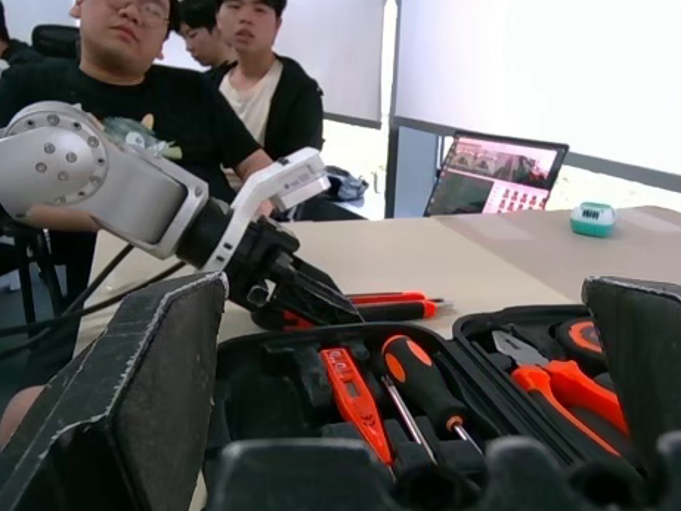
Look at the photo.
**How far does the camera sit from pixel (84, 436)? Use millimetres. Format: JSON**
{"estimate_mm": 58}

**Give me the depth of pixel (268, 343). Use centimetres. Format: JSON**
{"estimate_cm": 34.6}

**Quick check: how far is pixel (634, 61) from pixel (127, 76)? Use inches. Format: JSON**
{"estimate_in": 34.6}

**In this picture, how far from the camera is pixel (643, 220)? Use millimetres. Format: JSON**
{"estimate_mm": 772}

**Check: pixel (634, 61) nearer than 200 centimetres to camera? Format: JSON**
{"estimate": true}

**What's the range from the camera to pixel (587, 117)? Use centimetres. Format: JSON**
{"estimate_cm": 109.8}

